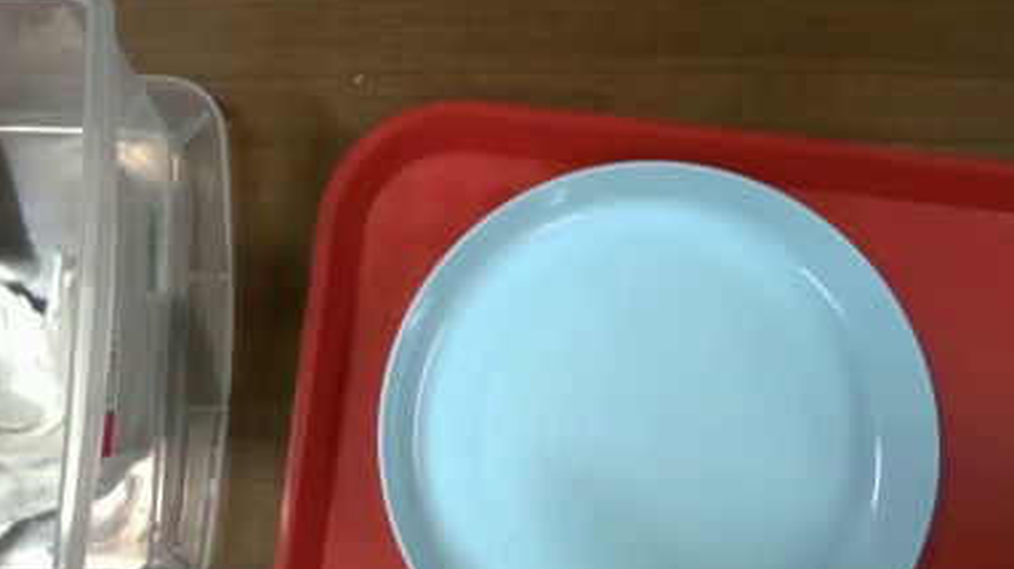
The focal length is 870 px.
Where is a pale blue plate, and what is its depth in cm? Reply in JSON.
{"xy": [661, 442], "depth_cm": 30.0}
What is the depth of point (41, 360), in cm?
28.9
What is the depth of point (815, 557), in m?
0.29
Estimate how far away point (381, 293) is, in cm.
30.9
